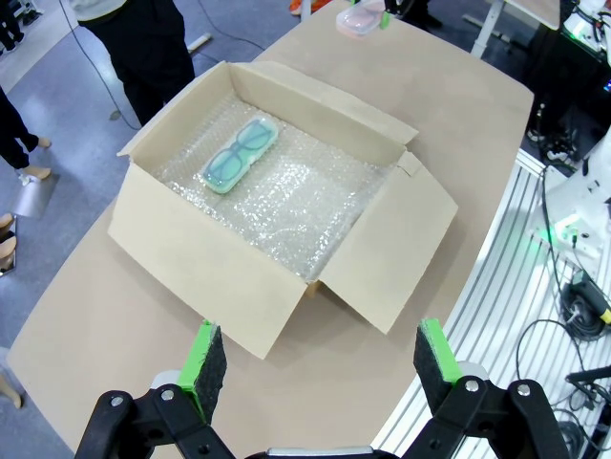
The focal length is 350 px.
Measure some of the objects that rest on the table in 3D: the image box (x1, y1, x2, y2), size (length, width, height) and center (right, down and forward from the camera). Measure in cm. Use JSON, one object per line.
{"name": "open cardboard box", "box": [109, 62, 457, 359], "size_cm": [49.6, 44.0, 9.8], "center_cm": [-4.0, -6.3, 52.8]}

